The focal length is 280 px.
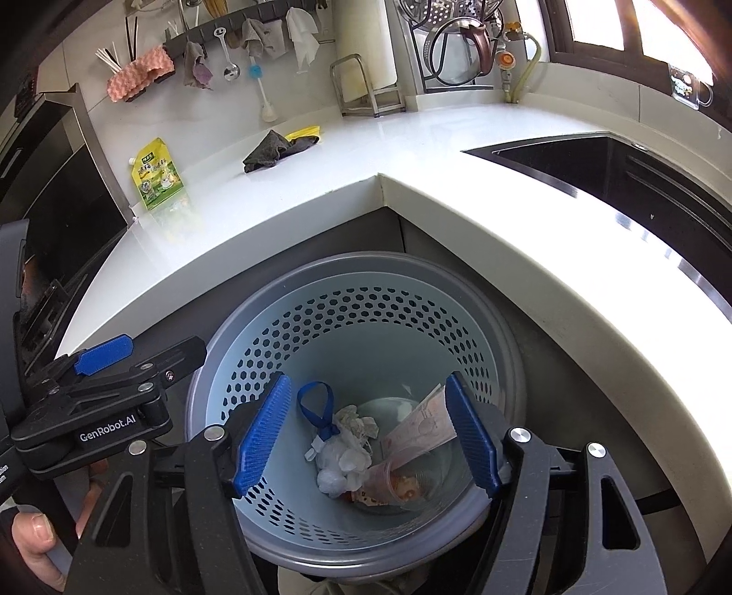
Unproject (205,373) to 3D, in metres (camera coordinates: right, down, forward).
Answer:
(-0.146, 0.055, 0.220)

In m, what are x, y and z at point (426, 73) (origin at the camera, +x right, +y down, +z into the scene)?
(0.128, -0.517, 0.438)

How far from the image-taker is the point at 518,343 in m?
0.18

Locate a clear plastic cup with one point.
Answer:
(411, 485)

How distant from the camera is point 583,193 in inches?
6.23

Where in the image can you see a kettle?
(462, 46)

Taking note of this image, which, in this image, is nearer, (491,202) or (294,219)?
(491,202)

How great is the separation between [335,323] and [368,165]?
17.8 cm

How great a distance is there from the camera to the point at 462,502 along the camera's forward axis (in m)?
0.11

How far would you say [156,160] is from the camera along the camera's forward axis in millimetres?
508

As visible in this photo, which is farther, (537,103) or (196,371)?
(537,103)

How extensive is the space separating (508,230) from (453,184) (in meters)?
0.07

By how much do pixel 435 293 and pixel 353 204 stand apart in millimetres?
112

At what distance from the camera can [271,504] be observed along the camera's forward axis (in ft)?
0.63

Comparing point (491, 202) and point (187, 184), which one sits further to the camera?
point (187, 184)

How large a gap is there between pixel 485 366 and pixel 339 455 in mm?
234

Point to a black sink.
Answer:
(617,169)

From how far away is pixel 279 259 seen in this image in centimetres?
26.1

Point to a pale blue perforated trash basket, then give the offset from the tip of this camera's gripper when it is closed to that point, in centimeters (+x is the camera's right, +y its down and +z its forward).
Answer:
[366,311], offset (-0.3, -3.7, 18.1)

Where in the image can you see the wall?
(216,51)

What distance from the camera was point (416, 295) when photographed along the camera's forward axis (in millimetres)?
263

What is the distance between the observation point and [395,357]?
344mm

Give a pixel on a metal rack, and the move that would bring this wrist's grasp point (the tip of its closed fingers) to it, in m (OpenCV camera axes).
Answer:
(366,87), offset (-0.004, -0.520, 0.335)
